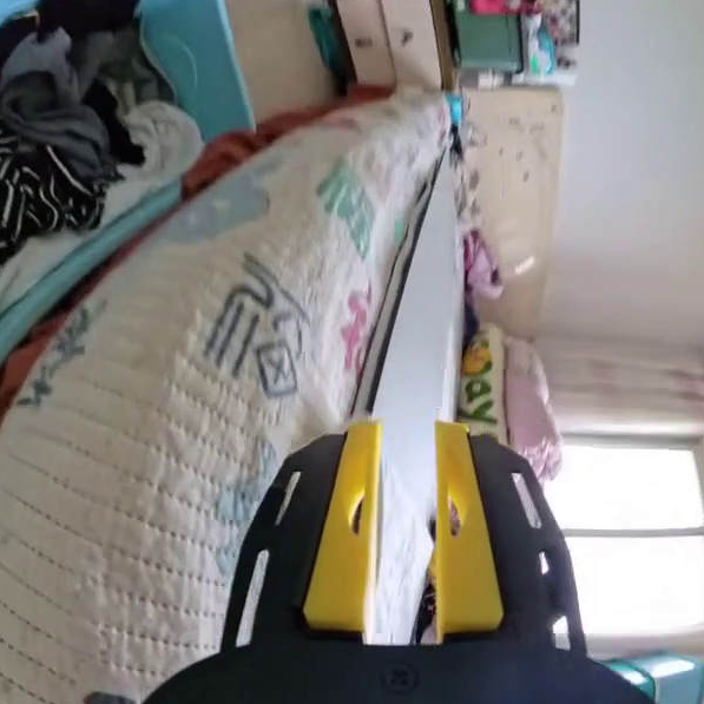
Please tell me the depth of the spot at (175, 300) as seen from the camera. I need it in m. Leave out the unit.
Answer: 0.15
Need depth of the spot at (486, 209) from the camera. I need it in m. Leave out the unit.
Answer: 1.81
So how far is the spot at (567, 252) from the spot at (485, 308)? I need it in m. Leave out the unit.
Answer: 0.72
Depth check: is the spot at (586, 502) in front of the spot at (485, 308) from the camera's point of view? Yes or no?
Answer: yes
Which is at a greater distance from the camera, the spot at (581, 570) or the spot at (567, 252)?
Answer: spot at (567, 252)
